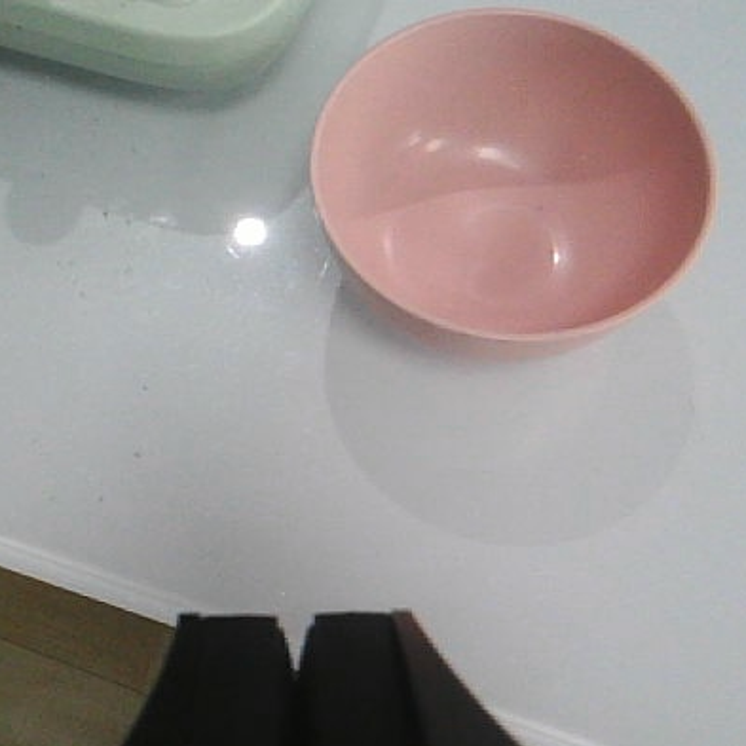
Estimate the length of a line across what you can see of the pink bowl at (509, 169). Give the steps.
Actual size ≈ 13.8 cm
Edge pixels: (311, 168), (711, 182)
Apparent size = √((711 − 311)² + (182 − 168)²) = 400 px
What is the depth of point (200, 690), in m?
0.094
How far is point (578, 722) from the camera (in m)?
0.308
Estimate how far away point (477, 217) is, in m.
0.364
